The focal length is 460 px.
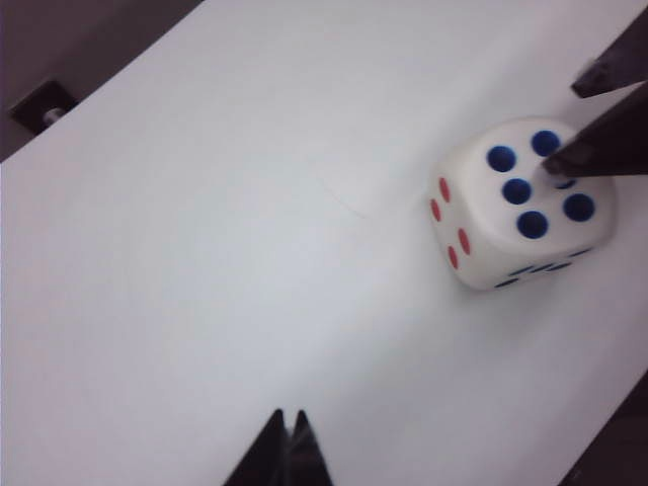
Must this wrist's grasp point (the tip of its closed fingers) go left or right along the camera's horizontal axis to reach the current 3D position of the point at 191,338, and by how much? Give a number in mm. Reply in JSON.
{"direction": "left", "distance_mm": 86}

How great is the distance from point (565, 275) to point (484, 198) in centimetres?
11.3

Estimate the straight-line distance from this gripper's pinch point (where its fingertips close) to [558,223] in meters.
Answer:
0.18

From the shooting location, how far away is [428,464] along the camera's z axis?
0.28m

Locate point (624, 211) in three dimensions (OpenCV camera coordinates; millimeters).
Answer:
(197, -22, 312)

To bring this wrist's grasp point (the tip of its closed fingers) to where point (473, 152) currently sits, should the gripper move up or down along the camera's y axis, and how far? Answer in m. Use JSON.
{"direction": "up", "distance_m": 0.086}

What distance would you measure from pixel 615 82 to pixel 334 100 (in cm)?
18.7

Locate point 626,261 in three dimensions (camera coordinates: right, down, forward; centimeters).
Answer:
(19.3, 1.1, 30.3)

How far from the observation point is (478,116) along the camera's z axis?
0.34m

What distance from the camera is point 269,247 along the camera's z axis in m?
0.33

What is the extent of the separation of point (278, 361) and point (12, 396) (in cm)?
18.2

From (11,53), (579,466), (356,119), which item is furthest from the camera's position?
(11,53)

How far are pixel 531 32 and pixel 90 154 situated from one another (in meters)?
0.35

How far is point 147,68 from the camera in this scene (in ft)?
1.24

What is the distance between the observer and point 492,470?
0.28 metres

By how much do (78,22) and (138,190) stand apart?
506 mm

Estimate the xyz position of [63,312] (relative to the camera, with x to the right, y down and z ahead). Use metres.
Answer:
(-0.189, 0.048, 0.325)

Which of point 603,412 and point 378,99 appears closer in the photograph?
point 603,412

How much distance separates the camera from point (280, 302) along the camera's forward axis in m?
0.31

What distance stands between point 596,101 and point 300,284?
253 millimetres

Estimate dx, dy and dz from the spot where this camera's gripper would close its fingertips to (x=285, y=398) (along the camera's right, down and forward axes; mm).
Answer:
(-21, 61, 201)

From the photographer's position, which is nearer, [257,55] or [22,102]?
[257,55]

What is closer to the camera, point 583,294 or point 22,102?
point 583,294

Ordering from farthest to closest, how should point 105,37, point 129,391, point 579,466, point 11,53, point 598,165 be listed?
1. point 105,37
2. point 11,53
3. point 129,391
4. point 579,466
5. point 598,165

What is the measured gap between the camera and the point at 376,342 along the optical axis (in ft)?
0.99

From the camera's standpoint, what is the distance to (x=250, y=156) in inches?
13.71

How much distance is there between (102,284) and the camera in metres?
0.33
